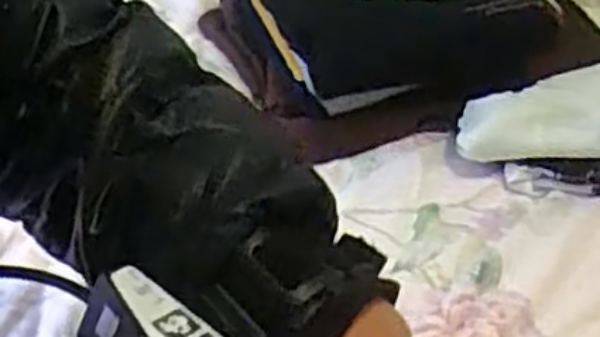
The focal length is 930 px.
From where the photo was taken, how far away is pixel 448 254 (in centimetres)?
60.5

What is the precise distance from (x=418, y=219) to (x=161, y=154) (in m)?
0.304

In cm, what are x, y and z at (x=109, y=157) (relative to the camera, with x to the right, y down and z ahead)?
(-7.3, -0.5, 36.4)

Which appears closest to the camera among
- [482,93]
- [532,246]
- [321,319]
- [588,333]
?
[321,319]

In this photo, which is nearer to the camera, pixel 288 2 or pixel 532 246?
pixel 532 246

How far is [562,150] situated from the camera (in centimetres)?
66.1

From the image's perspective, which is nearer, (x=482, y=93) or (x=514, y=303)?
(x=514, y=303)

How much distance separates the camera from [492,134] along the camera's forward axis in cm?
66.3

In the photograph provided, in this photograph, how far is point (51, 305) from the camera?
565mm

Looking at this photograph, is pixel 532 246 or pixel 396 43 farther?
pixel 396 43

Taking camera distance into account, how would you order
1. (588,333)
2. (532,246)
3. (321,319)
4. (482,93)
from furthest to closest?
(482,93)
(532,246)
(588,333)
(321,319)

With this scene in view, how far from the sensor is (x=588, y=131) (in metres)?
0.663

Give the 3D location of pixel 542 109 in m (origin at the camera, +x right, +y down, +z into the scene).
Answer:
(0.179, -0.044, 0.679)

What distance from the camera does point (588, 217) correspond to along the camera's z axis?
25.31 inches

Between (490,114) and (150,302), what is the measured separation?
0.400 m

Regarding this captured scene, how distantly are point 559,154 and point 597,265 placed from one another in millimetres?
96

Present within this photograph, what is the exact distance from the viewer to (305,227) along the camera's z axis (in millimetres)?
358

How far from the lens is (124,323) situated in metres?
0.323

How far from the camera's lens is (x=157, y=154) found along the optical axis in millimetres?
360

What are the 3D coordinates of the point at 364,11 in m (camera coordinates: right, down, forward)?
(0.050, -0.121, 0.713)

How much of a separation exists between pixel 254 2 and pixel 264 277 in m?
0.413

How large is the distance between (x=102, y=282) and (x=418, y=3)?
441mm

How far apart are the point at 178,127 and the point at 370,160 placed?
335 mm
